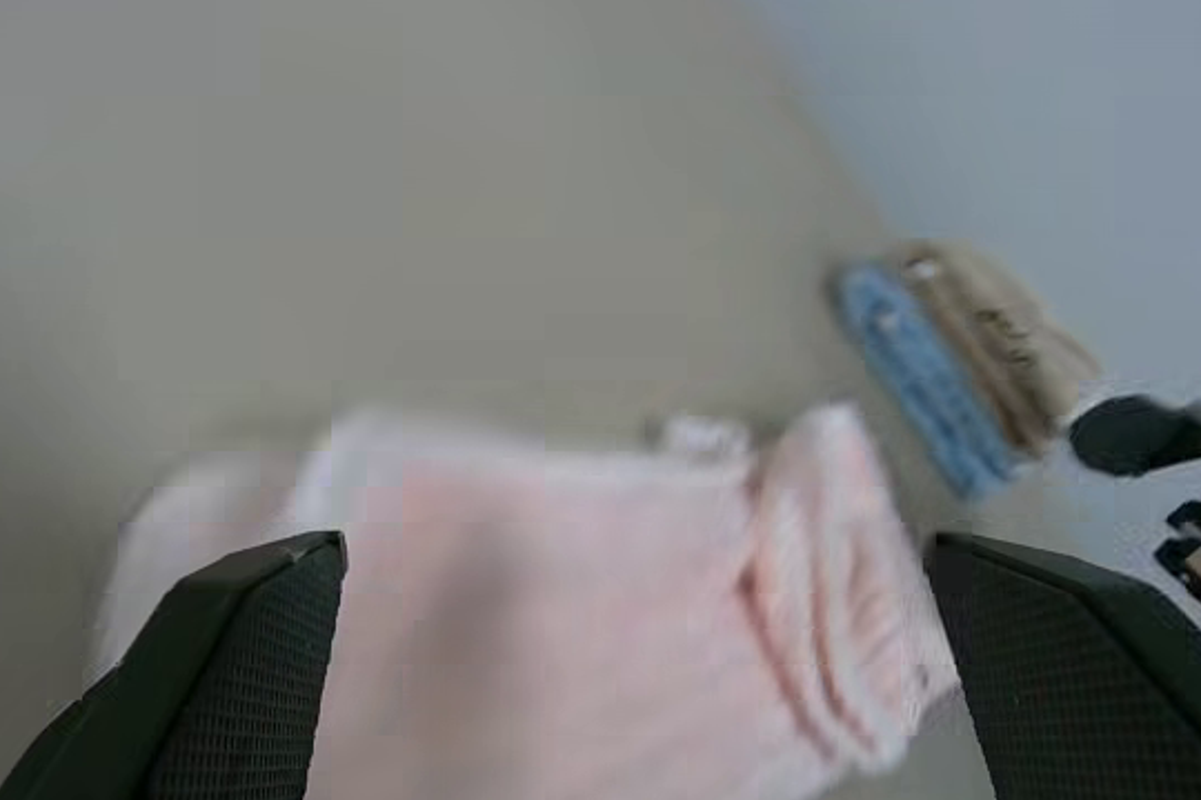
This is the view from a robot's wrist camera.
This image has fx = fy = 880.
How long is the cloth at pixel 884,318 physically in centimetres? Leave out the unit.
16.8

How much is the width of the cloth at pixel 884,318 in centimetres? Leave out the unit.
4.1

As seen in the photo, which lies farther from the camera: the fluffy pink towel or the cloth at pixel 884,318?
cloth

